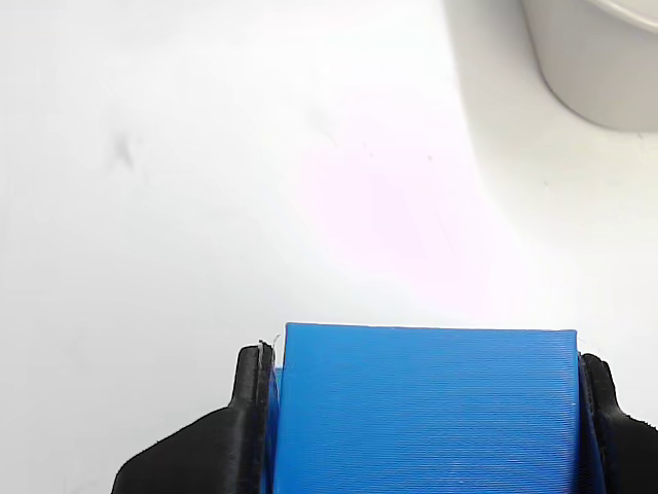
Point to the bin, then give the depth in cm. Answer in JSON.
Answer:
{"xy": [607, 62], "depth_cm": 27.1}

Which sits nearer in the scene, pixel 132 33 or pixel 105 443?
pixel 105 443

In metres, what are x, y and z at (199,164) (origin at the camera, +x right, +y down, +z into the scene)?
(-0.062, -0.036, 0.292)

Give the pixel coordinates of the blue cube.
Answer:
[427,407]

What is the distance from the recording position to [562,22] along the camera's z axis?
0.279 m

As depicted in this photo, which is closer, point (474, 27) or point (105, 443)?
point (105, 443)

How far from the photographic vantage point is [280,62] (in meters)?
0.318

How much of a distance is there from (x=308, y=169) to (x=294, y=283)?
0.169 feet

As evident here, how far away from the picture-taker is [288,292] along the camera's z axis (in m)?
0.267

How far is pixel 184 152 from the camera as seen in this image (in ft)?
0.967

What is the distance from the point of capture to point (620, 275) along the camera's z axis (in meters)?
0.272

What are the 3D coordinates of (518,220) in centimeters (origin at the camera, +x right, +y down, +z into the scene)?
(6.9, -1.2, 28.3)

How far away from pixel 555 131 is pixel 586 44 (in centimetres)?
4.6

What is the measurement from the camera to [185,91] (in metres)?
0.310

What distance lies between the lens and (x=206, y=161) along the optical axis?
0.293 meters

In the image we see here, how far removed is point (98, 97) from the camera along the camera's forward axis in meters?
0.309

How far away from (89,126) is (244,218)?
91mm

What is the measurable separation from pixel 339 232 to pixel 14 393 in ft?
0.484
